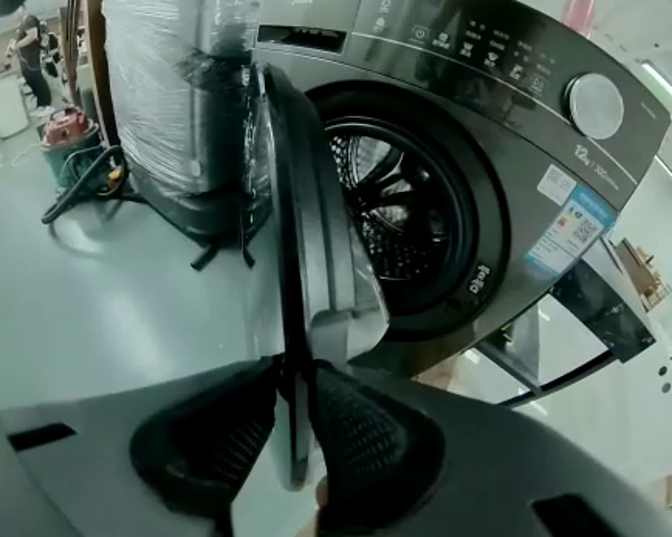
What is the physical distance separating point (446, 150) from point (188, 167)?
2.406ft

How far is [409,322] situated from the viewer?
1.552 feet

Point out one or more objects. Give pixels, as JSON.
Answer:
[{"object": "door", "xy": [298, 206]}, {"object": "open drum", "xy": [406, 212]}]

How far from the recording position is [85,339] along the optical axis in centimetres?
49.1

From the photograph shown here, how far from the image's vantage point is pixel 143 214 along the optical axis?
0.850 metres

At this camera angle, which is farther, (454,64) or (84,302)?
(84,302)

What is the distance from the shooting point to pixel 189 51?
15.30 inches

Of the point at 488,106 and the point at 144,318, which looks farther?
the point at 144,318

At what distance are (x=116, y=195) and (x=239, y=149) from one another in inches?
29.89

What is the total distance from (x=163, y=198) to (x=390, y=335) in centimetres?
93.4

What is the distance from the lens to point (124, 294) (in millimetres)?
623

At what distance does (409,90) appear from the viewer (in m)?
0.233

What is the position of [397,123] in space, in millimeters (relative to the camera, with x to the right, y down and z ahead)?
(84, -183, 269)

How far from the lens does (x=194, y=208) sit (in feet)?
2.382

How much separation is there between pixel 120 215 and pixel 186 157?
592 millimetres

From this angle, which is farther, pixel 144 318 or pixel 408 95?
pixel 144 318

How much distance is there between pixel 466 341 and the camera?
16.12 inches

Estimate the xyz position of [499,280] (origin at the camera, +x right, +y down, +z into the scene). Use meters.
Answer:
(0.233, 0.021, 0.311)
